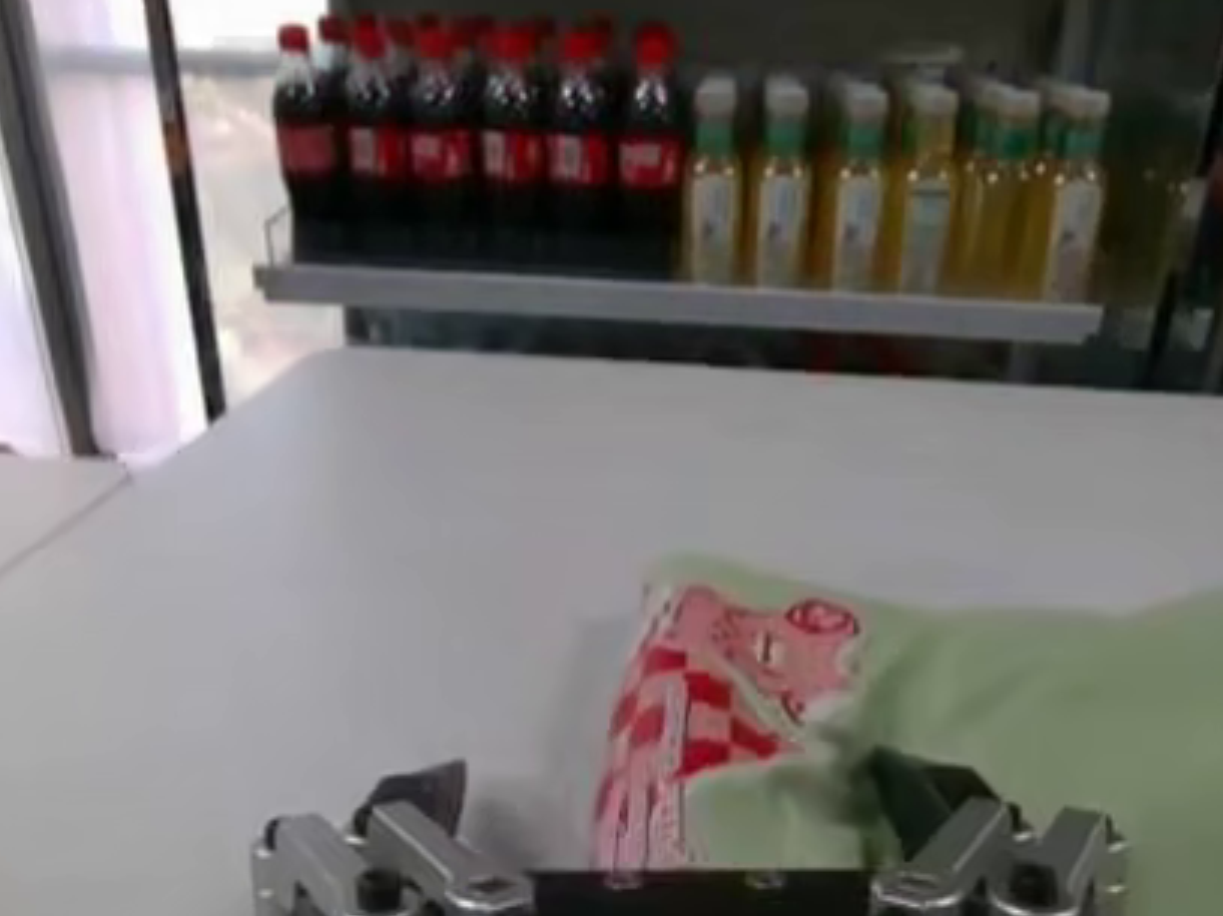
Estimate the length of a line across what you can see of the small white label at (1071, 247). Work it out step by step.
Real span ≈ 11.4 cm
Edges: (1064, 298), (1081, 182)
Apparent span = √((1081 − 1064)² + (298 − 182)²) = 117 px
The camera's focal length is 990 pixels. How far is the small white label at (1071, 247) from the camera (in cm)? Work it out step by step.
Distance = focal length × real span ÷ apparent span = 990 × 11.4 ÷ 117 = 96.5 cm
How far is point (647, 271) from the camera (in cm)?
105.9
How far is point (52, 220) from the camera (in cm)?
174.7
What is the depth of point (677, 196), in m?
1.03
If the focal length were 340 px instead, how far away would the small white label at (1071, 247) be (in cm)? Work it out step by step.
Distance = focal length × real span ÷ apparent span = 340 × 11.4 ÷ 117 = 33.1 cm
